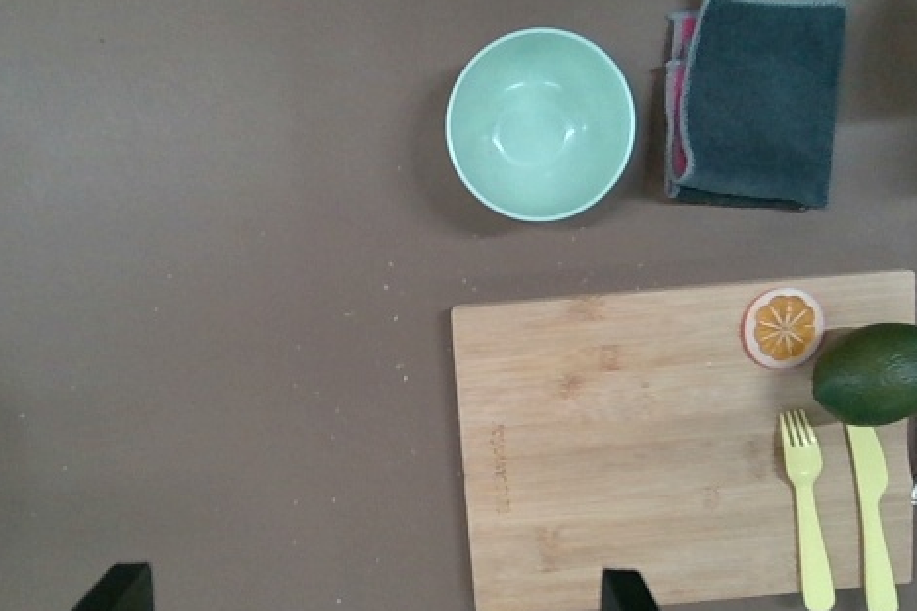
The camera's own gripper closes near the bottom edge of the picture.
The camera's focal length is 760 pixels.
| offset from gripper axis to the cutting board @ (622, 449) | 15.0cm right and 8.5cm down. |
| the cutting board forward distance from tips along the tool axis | 37.5cm. |
